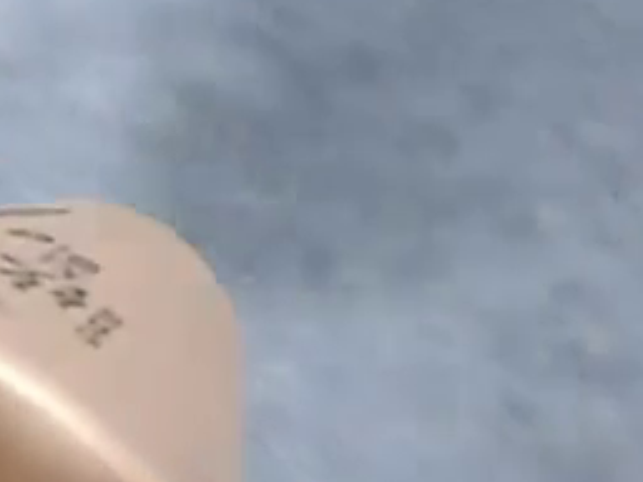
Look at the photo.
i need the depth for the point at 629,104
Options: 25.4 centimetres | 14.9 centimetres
25.4 centimetres
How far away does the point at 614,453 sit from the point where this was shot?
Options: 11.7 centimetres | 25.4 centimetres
25.4 centimetres
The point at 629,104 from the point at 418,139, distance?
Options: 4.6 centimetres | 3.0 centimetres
4.6 centimetres
